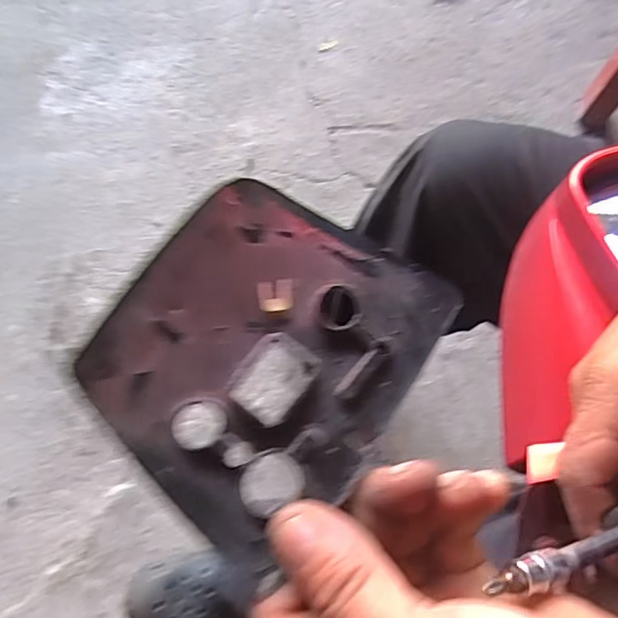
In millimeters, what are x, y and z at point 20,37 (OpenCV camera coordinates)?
(-630, -597, 1156)

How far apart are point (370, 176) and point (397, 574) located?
3.098ft

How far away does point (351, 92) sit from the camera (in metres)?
1.090

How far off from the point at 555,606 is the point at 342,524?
2.91 inches

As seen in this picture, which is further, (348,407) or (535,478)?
(535,478)

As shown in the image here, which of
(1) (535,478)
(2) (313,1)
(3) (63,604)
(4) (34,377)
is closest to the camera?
(1) (535,478)

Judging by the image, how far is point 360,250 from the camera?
0.207 meters

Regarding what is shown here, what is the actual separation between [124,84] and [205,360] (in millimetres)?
1087

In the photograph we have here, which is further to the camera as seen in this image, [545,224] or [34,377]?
[34,377]

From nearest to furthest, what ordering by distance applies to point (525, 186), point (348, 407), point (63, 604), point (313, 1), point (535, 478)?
point (348, 407)
point (535, 478)
point (525, 186)
point (63, 604)
point (313, 1)

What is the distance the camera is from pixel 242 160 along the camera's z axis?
3.442ft

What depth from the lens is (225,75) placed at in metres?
1.115

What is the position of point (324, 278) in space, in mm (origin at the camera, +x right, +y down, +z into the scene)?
(6, -12, 205)

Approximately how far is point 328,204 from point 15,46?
77.8cm

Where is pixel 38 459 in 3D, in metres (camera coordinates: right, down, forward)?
(-0.440, 0.243, 0.880)

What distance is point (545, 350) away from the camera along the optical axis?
1.202ft

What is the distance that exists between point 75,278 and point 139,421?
2.880ft

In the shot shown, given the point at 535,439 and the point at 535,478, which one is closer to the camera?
the point at 535,478

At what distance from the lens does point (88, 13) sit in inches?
45.96

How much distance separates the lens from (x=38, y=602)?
0.821 m

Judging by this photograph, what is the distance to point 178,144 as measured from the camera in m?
1.061

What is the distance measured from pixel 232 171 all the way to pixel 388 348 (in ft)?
2.987

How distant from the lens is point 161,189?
3.391 feet
